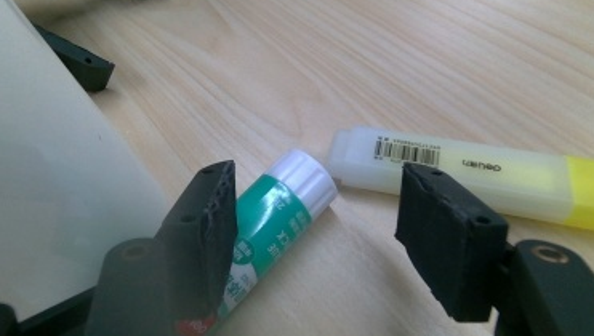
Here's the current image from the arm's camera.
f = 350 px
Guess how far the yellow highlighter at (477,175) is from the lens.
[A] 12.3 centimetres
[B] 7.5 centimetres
A
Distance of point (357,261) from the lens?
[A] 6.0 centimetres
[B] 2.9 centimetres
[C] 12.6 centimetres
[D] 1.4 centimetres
C
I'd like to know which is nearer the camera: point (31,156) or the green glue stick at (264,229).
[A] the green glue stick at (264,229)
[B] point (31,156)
B
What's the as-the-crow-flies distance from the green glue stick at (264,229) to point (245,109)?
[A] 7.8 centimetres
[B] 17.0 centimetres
A
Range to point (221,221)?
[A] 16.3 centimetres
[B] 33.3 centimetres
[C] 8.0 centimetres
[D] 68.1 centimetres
C
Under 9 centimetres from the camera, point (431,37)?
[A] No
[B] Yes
A
